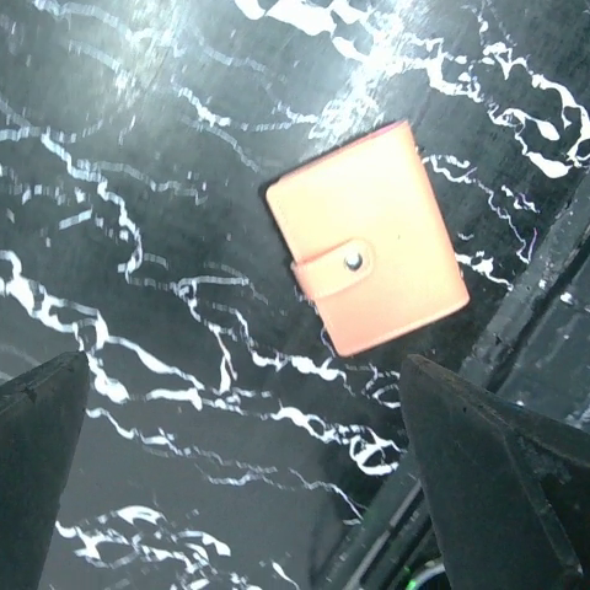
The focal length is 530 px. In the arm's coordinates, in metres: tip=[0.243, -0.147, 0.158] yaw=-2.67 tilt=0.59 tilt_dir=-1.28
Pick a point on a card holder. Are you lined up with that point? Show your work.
Card holder: at (354, 208)
Going straight down, the gripper lands at: (212, 254)
Offset right in the image ≈ 0.072 m
Offset up in the image ≈ 0.026 m
Image right, in the arm's axes = (cos(yaw), sin(yaw)) = (cos(-2.67), sin(-2.67)) = (-0.891, -0.454)
Image up, in the arm's axes = (-sin(yaw), cos(yaw)) = (0.454, -0.891)
Move = offset right · image right + offset up · image up = 0.072 · (-0.891, -0.454) + 0.026 · (0.454, -0.891) = (-0.052, -0.056) m
Goal = tip + move = (0.243, -0.147) + (-0.052, -0.056) = (0.191, -0.203) m
Distance to move = √((-0.052)² + (-0.056)²) = 0.076 m
Lined up (within 0.02 m)? 0.076 ≥ 0.02, so no
